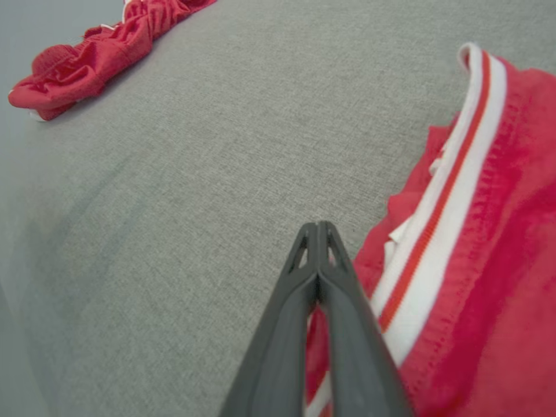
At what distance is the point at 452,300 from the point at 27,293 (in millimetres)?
259

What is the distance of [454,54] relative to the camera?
0.526ft

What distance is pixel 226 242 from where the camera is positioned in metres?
0.148

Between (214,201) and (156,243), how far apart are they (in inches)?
1.60

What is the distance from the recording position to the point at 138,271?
0.166 metres

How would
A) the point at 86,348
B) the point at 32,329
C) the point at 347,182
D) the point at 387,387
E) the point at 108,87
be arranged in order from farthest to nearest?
1. the point at 108,87
2. the point at 32,329
3. the point at 86,348
4. the point at 347,182
5. the point at 387,387

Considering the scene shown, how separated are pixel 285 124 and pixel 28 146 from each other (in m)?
0.307

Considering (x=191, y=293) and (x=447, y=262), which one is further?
(x=191, y=293)

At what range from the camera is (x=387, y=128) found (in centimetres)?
14.6

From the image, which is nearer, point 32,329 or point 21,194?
point 32,329

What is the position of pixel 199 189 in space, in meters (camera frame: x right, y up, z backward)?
(-0.046, 0.011, -0.176)

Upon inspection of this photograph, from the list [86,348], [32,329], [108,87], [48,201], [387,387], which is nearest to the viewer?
[387,387]

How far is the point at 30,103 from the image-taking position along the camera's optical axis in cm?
30.5

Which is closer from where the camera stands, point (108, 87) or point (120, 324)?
point (120, 324)

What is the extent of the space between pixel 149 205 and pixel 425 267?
16.6 centimetres

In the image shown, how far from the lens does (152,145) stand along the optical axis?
0.727ft

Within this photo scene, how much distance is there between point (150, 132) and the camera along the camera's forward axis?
232mm

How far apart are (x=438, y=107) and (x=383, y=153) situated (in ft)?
0.134

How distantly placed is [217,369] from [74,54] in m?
0.340

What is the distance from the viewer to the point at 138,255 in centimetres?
17.1

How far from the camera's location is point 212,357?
12.3cm

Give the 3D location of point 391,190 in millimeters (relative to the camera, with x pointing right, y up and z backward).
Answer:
(52, 8, -126)

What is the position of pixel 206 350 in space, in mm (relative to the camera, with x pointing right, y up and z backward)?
(-30, -61, -126)
